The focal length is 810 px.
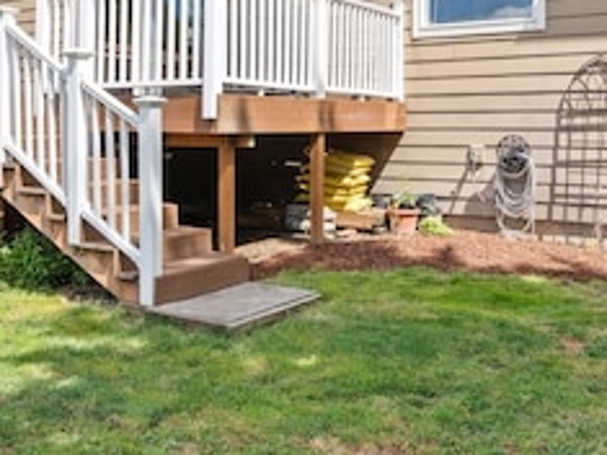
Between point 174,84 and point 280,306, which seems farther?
point 174,84

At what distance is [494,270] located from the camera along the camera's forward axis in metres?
6.31

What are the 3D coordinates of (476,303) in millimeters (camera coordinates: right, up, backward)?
(1094, -459, -5280)

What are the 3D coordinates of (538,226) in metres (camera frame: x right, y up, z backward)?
(2.15, 0.04, -7.54)

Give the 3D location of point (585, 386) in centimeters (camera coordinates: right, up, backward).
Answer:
(128, -70, -386)

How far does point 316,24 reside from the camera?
685cm

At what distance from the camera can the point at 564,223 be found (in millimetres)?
7422

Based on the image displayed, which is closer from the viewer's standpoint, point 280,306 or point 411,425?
point 411,425

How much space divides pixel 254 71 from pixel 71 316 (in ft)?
7.99

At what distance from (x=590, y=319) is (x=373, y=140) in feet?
12.8

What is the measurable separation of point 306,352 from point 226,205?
7.65 ft

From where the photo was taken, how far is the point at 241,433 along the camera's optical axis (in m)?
3.30

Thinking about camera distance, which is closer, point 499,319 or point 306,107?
point 499,319

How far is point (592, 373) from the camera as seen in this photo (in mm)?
4042

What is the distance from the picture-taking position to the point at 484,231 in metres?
7.84

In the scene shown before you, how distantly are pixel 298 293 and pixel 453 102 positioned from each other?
340 centimetres

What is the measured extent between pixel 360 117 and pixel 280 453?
4771 mm

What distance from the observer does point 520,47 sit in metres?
7.46

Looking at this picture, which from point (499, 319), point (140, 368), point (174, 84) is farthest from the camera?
point (174, 84)

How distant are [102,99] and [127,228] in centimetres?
86

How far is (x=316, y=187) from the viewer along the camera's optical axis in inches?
290

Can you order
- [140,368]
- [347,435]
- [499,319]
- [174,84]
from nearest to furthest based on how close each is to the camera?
[347,435] < [140,368] < [499,319] < [174,84]

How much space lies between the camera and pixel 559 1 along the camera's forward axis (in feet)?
23.6
